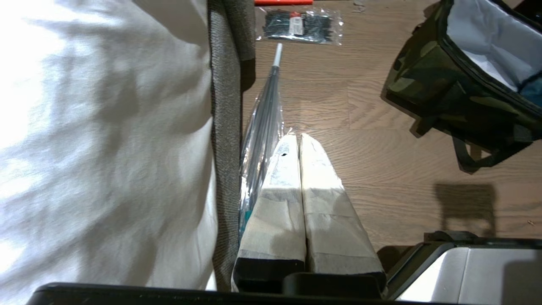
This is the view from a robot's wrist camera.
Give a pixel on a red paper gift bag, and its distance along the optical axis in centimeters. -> not in the image
From where the camera sits, does the bag at (x=444, y=93) lie nearer than the spot at (x=316, y=39)? -> yes
